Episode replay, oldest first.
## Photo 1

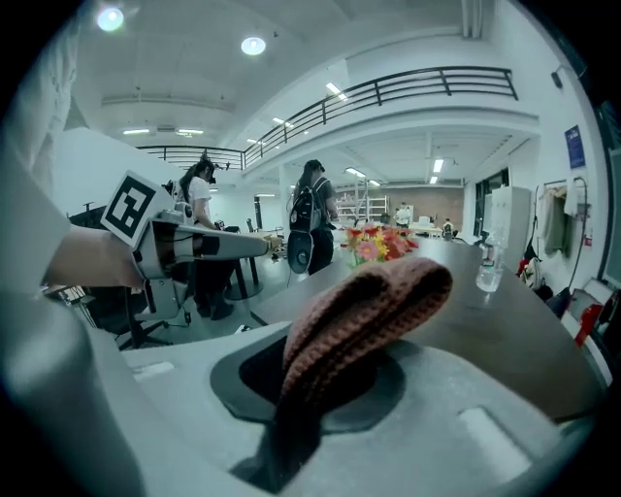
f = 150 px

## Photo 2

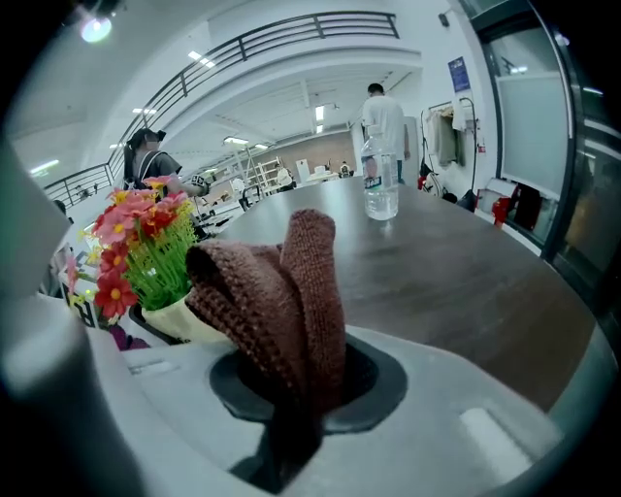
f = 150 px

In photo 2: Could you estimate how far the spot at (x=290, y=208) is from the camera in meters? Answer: The depth of the spot at (x=290, y=208) is 0.63 m.
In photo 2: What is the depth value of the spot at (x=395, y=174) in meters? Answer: Measured from the camera, the spot at (x=395, y=174) is 0.26 m away.
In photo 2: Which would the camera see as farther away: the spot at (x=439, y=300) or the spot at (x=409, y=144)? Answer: Between the spot at (x=439, y=300) and the spot at (x=409, y=144), the object deeper in the scene is the spot at (x=409, y=144).
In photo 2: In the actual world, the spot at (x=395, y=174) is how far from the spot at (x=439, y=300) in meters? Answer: The straight-line distance between the spot at (x=395, y=174) and the spot at (x=439, y=300) is 0.26 m.
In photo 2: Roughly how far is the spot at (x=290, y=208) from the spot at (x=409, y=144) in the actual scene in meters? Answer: The spot at (x=409, y=144) lies at a distance from the spot at (x=290, y=208) of about 3.11 m.
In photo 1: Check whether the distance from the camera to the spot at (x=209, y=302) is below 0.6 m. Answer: no
